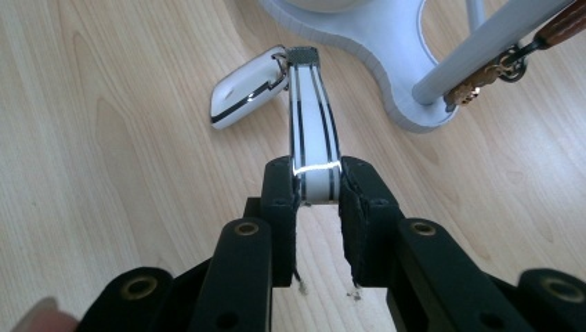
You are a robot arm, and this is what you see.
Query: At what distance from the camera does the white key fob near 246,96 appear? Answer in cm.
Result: 20.6 centimetres
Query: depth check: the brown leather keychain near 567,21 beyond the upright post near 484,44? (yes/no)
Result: No
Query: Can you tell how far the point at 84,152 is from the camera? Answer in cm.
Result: 21.6 centimetres
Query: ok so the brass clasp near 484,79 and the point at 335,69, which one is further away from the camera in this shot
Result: The point at 335,69
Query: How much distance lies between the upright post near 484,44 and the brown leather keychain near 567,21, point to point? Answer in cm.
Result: 3.7 centimetres
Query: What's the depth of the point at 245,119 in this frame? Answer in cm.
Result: 23.3 centimetres
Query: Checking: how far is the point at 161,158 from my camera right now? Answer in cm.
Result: 22.0 centimetres
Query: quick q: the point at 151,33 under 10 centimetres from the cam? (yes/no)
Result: No
